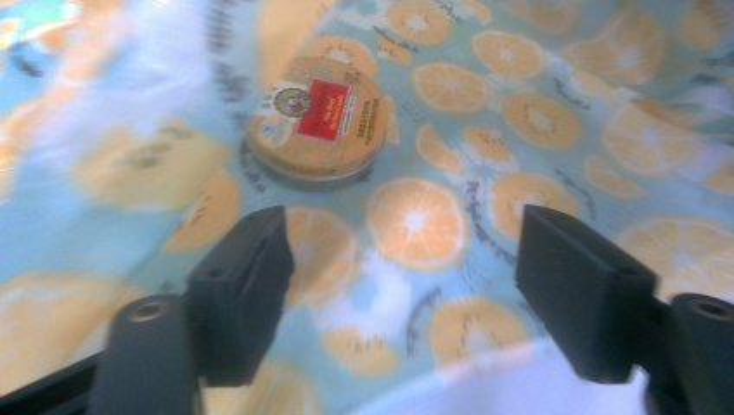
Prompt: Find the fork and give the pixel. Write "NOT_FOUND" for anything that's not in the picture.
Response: NOT_FOUND

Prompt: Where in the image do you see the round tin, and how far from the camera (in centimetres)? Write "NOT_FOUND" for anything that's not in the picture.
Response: <315, 121>, 18.3 centimetres

